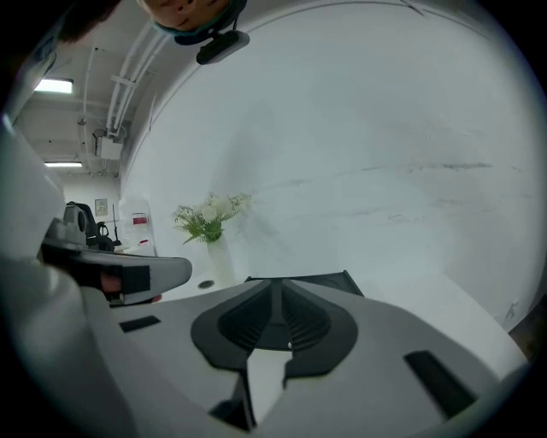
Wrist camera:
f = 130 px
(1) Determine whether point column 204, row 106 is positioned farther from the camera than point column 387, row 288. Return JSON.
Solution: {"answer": true}
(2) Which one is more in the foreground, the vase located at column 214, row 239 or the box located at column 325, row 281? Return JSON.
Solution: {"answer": "box"}
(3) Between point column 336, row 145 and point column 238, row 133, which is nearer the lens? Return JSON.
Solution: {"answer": "point column 336, row 145"}
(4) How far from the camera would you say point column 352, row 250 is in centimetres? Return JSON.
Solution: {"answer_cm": 29.3}
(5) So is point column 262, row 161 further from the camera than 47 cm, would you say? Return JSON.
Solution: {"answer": false}
